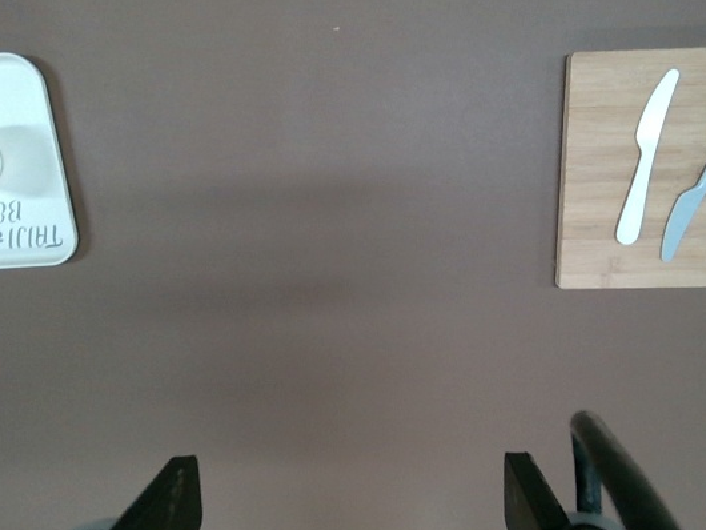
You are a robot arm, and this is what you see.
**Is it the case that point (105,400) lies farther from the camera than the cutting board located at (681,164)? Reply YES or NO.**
YES

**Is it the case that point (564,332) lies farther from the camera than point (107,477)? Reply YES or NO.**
NO

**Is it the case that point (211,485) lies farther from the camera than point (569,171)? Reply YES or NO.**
YES

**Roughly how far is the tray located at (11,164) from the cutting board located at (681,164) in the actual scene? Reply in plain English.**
approx 700 millimetres

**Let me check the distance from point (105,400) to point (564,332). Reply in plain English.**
Roughly 546 millimetres in a straight line.

